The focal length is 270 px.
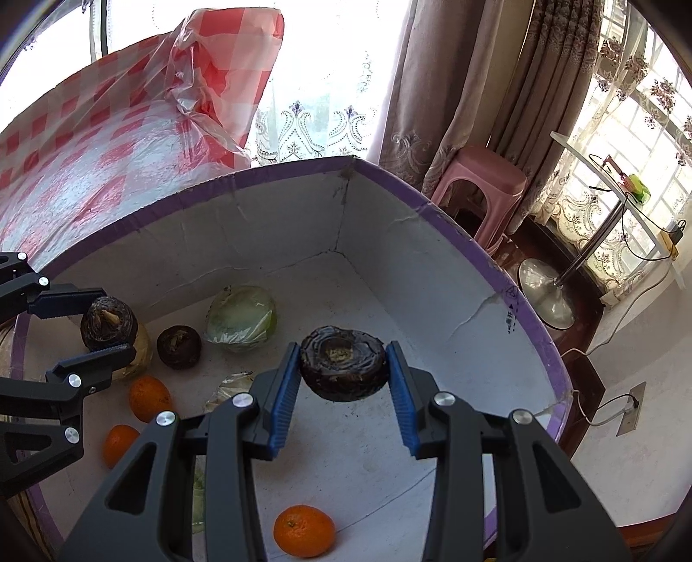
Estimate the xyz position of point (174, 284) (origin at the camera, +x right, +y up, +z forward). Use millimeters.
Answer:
(-152, 0, 202)

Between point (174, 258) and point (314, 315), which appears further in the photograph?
point (314, 315)

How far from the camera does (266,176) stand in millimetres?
183

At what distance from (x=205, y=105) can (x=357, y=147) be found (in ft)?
2.89

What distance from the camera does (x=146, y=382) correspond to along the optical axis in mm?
153

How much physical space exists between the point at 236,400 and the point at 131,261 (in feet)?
0.54

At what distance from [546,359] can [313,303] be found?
19.9cm

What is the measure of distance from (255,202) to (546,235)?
5.223ft

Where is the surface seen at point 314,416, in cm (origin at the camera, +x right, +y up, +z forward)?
(-2.4, -10.3, 18.9)

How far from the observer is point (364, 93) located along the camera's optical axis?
79.9 centimetres

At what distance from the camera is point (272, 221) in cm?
21.9

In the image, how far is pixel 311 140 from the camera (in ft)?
3.10

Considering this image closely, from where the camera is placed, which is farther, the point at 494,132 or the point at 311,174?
the point at 494,132

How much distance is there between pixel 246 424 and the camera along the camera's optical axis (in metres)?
0.07

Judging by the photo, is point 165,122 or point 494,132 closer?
point 165,122

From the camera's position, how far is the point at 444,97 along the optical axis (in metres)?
0.69

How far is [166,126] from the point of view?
23.6 cm
